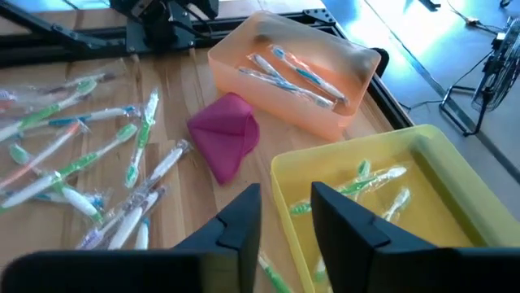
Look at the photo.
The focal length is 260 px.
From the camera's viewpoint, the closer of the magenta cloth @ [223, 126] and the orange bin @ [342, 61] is the magenta cloth.
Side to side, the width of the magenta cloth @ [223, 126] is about 9.6 centimeters.
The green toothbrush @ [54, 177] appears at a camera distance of 33.4 centimeters.
